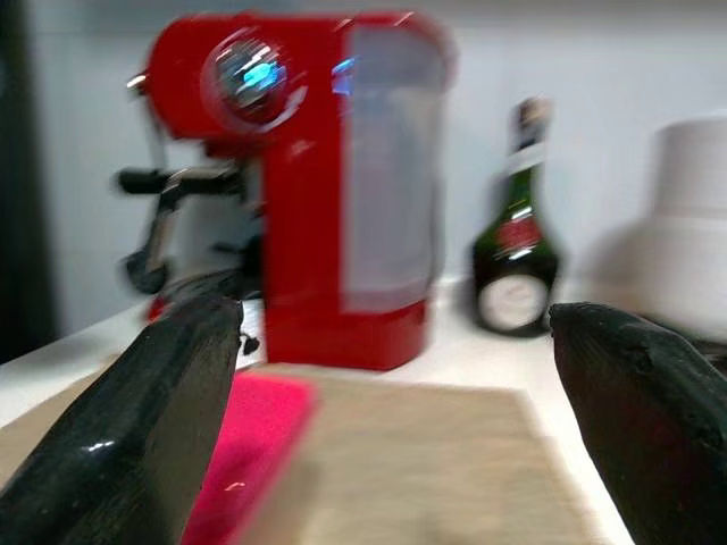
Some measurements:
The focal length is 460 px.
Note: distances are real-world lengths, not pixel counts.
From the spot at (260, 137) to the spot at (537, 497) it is 29.6 cm.
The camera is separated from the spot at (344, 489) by 22.4 cm.
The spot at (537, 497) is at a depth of 22.3 cm.
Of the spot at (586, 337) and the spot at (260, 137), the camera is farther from the spot at (260, 137).
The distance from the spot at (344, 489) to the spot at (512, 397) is 16.2 cm.
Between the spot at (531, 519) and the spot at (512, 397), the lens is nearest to the spot at (531, 519).
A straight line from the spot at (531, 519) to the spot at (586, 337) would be 16.3 cm long.
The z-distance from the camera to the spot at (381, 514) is 20.8 cm.
